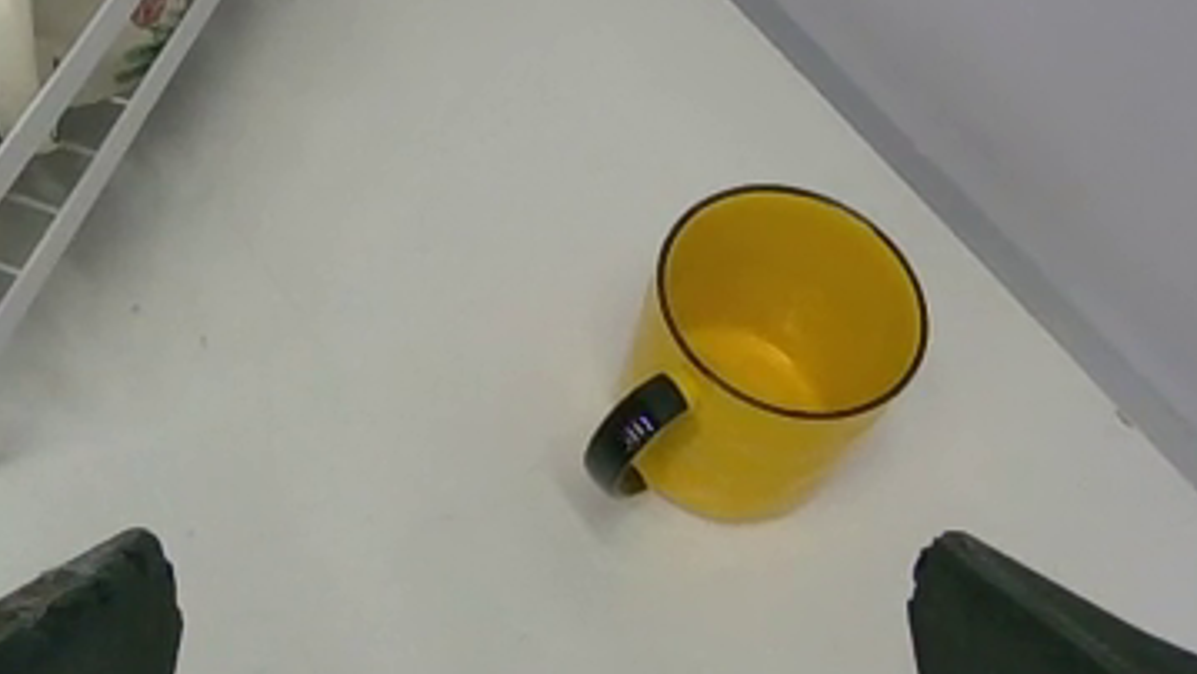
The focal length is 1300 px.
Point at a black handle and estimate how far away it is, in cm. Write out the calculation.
Location: (655, 405)
Opposite edges: (604, 490), (664, 374)
Apparent span = √((664 − 604)² + (490 − 374)²) = 131 px
Real span ≈ 4.1 cm
Distance = focal length × real span / apparent span = 1300 × 4.1 / 131 = 40.7 cm
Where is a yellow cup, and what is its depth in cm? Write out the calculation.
Location: (788, 328)
Opposite edges: (713, 515), (829, 202)
Apparent span = √((829 − 713)² + (515 − 202)²) = 334 px
Real span ≈ 11.3 cm
Distance = focal length × real span / apparent span = 1300 × 11.3 / 334 = 44.0 cm
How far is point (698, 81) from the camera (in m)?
0.57
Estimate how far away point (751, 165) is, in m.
0.55
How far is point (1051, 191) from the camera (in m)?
0.54
